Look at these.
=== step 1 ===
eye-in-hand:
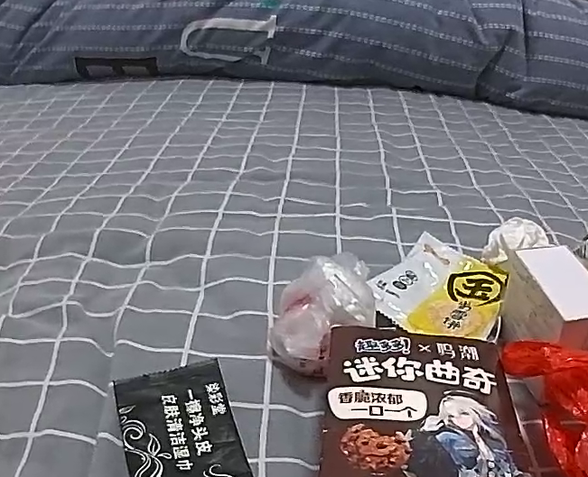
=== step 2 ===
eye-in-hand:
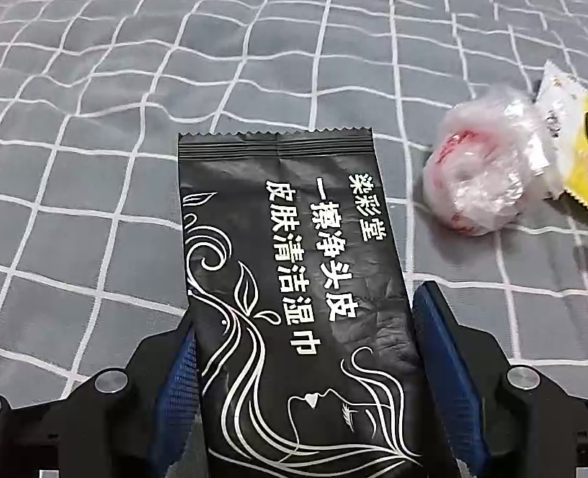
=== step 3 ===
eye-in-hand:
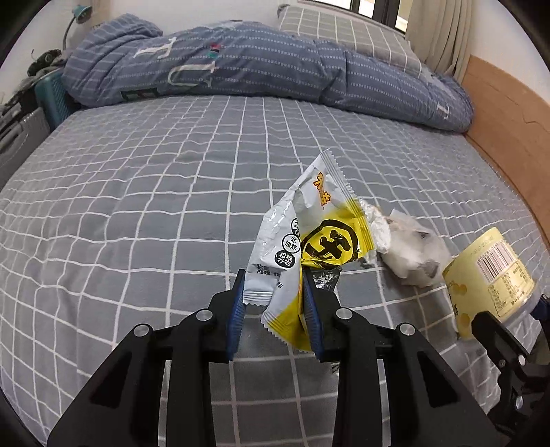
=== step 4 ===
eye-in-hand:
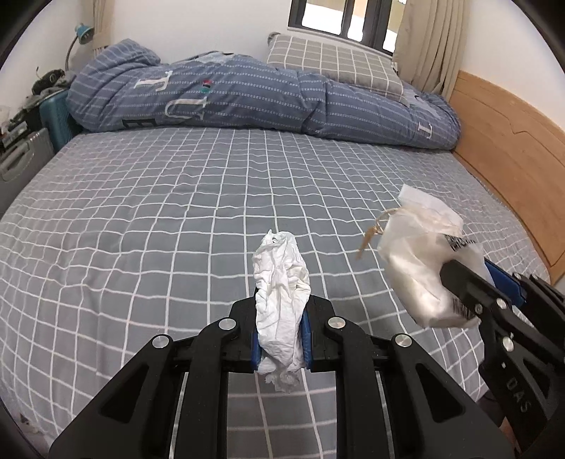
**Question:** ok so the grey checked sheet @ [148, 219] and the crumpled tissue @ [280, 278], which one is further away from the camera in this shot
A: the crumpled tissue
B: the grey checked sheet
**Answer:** B

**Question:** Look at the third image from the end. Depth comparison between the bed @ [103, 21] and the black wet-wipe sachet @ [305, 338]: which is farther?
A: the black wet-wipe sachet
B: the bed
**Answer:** B

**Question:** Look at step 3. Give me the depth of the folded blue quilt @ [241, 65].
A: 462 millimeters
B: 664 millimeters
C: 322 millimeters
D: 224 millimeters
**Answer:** A

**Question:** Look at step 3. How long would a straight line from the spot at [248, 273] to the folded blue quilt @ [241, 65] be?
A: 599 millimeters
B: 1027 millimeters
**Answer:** A

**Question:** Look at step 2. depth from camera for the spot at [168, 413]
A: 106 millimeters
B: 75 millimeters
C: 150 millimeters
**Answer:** B

